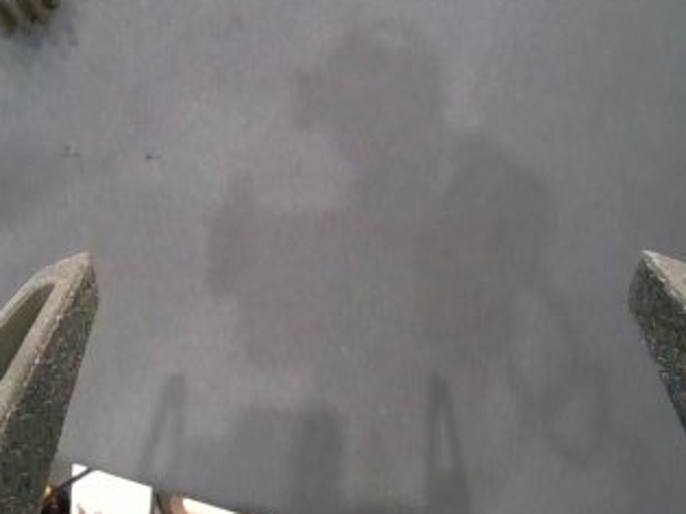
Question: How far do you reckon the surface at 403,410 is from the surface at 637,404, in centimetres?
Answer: 9.5 centimetres

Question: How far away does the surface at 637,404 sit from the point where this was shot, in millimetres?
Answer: 287 millimetres

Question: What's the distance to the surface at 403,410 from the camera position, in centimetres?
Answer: 27.6 centimetres

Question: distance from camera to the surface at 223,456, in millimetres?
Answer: 266 millimetres

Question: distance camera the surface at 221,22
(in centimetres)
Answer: 29.5 centimetres

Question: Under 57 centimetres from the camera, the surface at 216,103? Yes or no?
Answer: Yes

